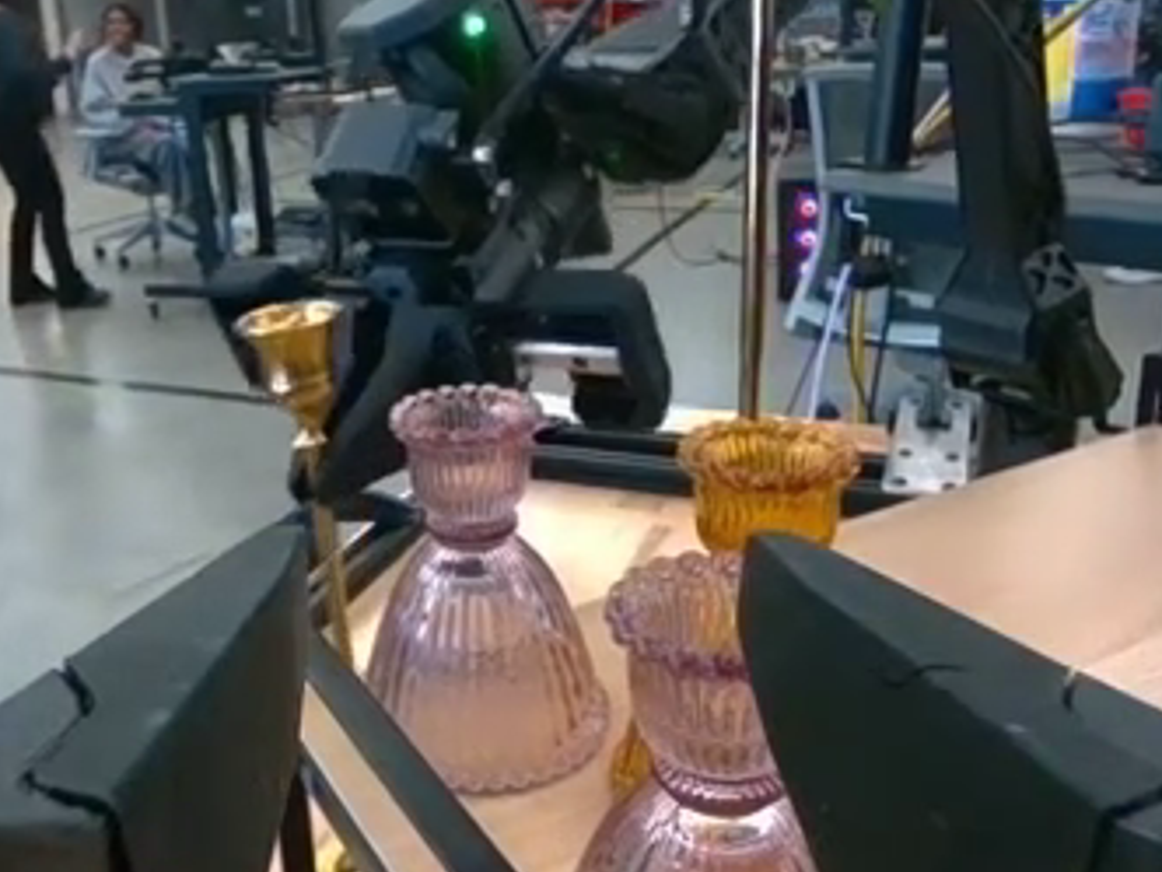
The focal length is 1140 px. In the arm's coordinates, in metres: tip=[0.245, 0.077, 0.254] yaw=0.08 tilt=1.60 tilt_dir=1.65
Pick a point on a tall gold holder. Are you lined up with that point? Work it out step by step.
Tall gold holder: pixel (288, 330)
Where the gripper would land if lowered vertically: below the image
Gap right in the image ≈ -0.060 m
Gap up in the image ≈ 0.257 m
Image right, in the arm's axes = (cos(yaw), sin(yaw)) = (cos(0.08), sin(0.08)) = (0.997, 0.080)
Image up, in the arm's axes = (-sin(yaw), cos(yaw)) = (-0.080, 0.997)
Move = gap right × image right + gap up × image up = -0.060 × (0.997, 0.080) + 0.257 × (-0.080, 0.997) = (-0.080, 0.251) m
Target = tip + move = (0.245, 0.077) + (-0.080, 0.251) = (0.165, 0.328) m
Distance to move = √((-0.080)² + 0.251²) = 0.263 m
Lined up (within 0.02 m)? 0.263 ≥ 0.02, so no
